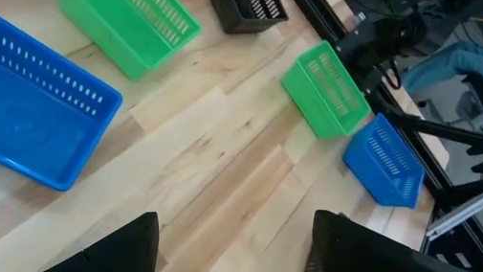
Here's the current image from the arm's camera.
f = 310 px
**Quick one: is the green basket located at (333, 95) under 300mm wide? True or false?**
True

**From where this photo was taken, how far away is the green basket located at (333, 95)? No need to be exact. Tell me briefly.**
In camera coordinates, the green basket located at (333, 95) has a depth of 0.60m.

